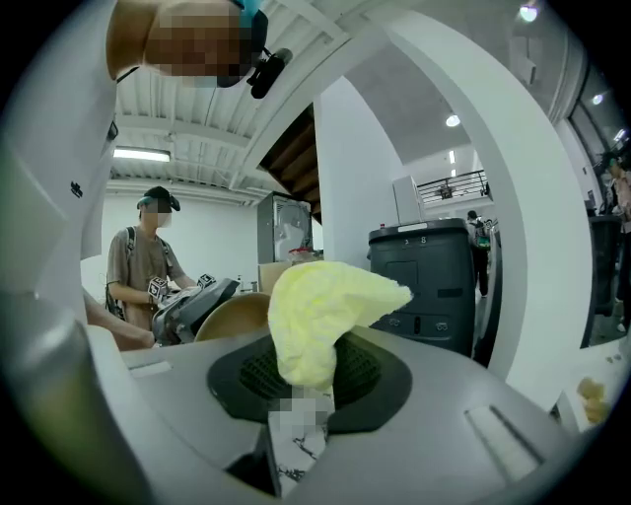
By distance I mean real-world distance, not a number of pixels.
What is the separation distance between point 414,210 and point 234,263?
356.4cm

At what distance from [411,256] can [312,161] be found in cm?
198.0

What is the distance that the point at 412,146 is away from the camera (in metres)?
3.282

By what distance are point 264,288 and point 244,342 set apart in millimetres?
1170

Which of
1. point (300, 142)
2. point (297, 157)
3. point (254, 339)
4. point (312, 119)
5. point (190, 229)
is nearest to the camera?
point (254, 339)

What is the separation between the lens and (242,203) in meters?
3.427

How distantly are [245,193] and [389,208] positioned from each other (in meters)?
2.995

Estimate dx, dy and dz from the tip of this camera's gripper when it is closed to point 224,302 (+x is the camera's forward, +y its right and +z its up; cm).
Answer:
(0.6, -7.1, 0.7)

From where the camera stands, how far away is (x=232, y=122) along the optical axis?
1.433 meters

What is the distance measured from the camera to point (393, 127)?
2734 mm

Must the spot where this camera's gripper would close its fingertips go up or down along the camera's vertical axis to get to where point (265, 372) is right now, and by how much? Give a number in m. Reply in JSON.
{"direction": "down", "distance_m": 0.021}

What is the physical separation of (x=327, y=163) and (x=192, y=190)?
3139 millimetres

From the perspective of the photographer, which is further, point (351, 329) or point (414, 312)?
point (414, 312)

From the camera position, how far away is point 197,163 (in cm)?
197.1

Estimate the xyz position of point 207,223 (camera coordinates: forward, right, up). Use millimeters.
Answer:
(2887, -2414, 584)

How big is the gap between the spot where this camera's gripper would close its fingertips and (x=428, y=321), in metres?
0.746

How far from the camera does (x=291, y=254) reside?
135.8cm

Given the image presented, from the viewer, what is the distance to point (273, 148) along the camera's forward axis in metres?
1.999

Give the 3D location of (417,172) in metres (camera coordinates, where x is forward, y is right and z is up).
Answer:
(4.141, 3.510, 2.644)

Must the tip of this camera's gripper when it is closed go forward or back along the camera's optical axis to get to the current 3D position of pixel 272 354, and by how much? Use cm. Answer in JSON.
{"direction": "back", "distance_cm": 2.8}

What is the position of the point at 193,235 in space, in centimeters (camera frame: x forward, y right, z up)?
(266.3, -260.5, 30.3)

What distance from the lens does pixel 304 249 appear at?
1.410 meters

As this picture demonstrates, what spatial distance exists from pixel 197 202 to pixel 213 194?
1.480 feet

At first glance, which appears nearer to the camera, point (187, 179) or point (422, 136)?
point (187, 179)

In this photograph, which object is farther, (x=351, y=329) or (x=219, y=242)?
(x=219, y=242)

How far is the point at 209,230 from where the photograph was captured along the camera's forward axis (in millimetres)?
2898

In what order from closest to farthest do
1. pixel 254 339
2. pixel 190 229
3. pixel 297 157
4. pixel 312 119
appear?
pixel 254 339 < pixel 312 119 < pixel 297 157 < pixel 190 229
